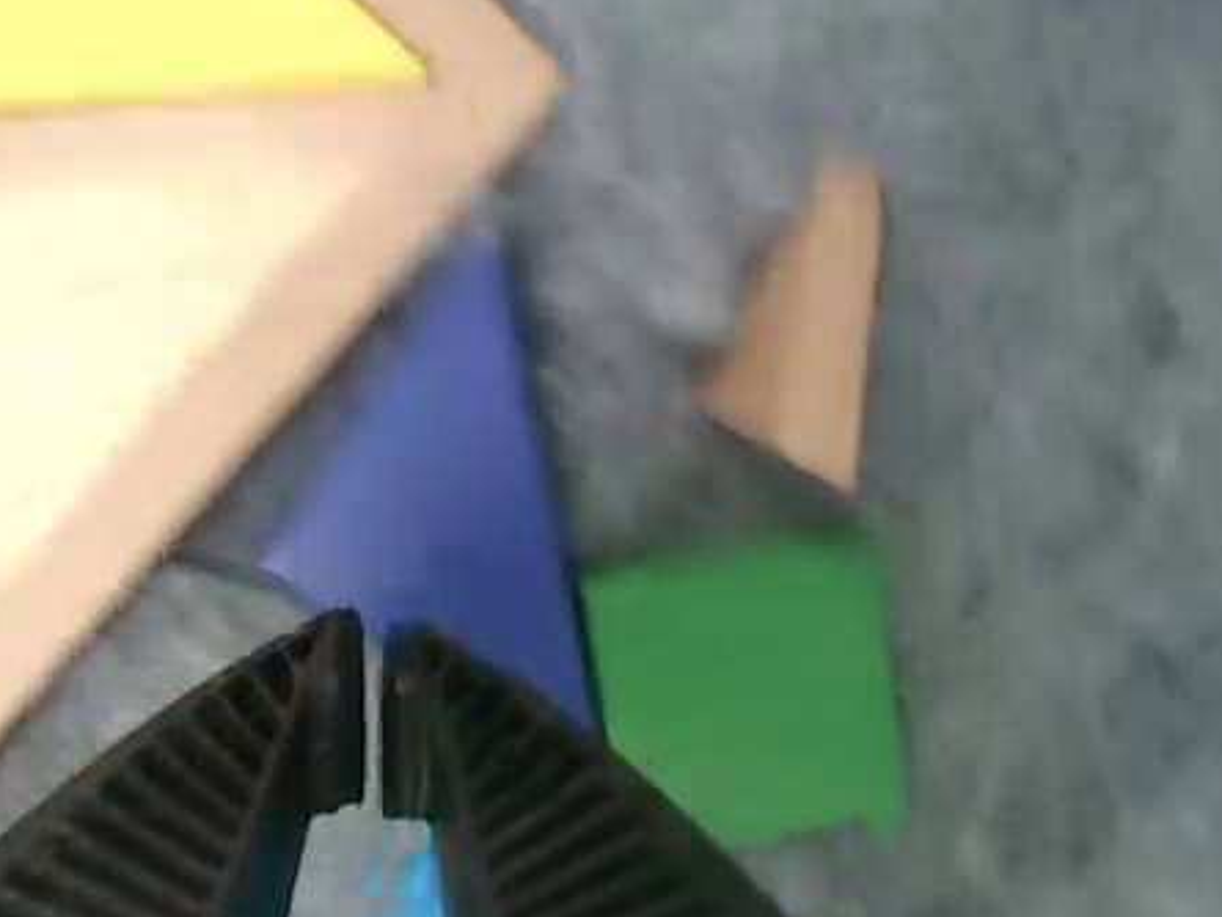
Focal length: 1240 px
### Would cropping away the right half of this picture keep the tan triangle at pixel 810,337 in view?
No.

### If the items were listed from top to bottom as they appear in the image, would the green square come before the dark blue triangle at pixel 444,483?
No.

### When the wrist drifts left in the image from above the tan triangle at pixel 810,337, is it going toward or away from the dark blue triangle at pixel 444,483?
Toward.

